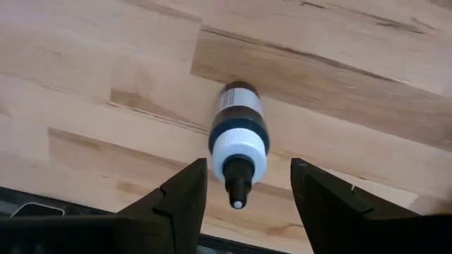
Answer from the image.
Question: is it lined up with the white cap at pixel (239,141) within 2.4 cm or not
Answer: yes

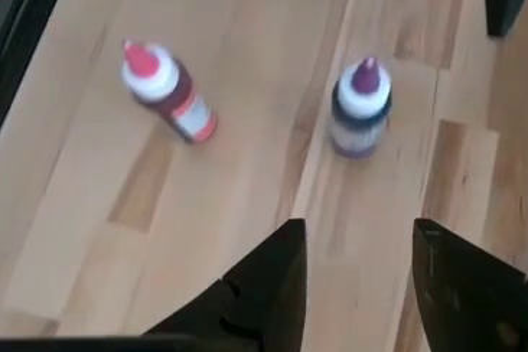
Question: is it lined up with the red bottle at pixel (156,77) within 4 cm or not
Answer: no

